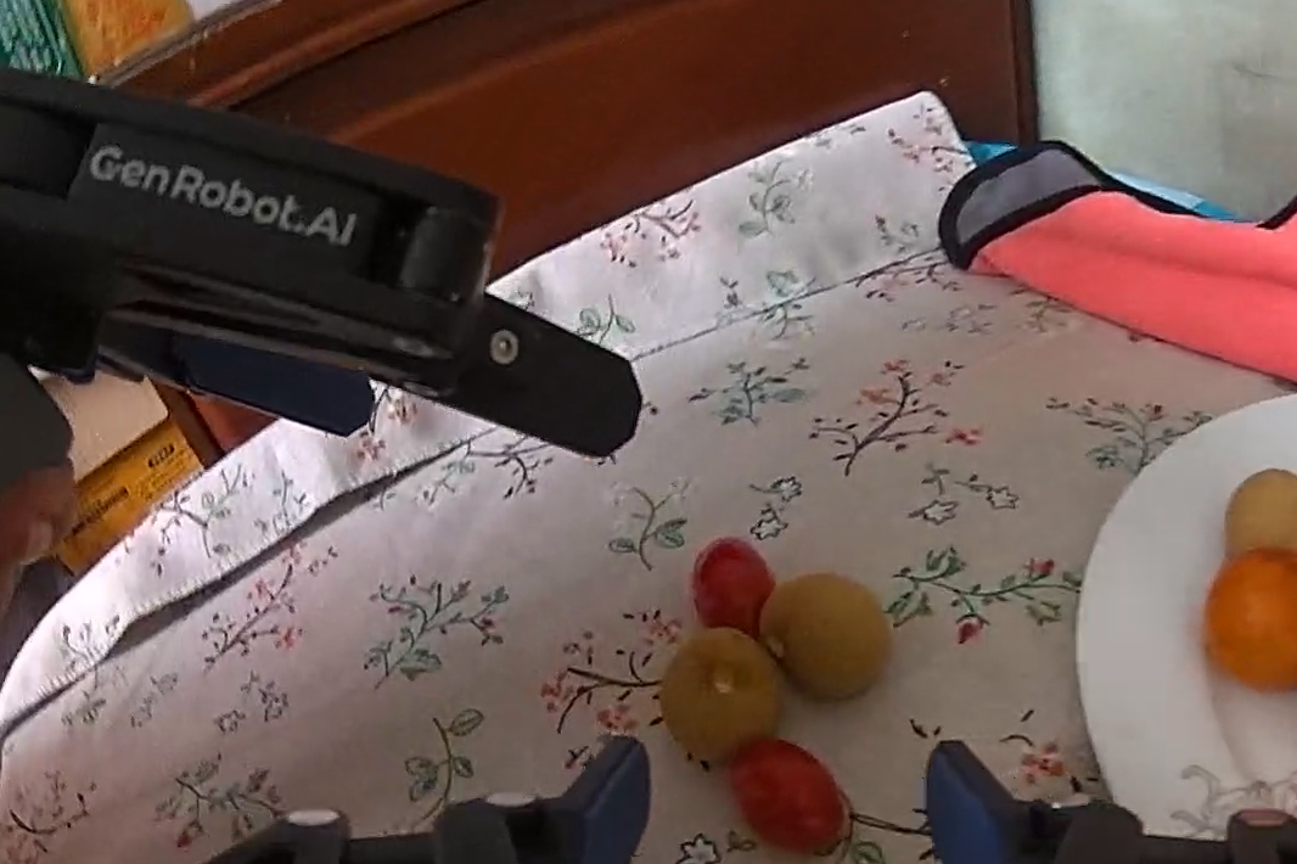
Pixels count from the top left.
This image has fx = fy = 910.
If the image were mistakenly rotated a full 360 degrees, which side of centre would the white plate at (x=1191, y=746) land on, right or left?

right

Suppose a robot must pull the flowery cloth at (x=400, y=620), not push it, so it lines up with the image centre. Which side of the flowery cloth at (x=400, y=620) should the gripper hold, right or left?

right

